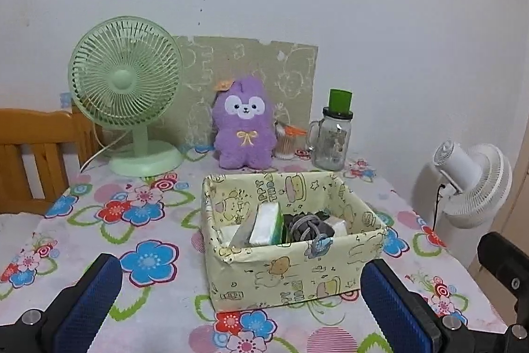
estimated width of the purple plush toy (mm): 133
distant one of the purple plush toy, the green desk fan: purple plush toy
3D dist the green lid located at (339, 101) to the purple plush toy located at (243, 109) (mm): 219
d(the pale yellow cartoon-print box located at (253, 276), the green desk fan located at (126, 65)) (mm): 397
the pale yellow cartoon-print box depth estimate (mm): 268
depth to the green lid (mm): 603
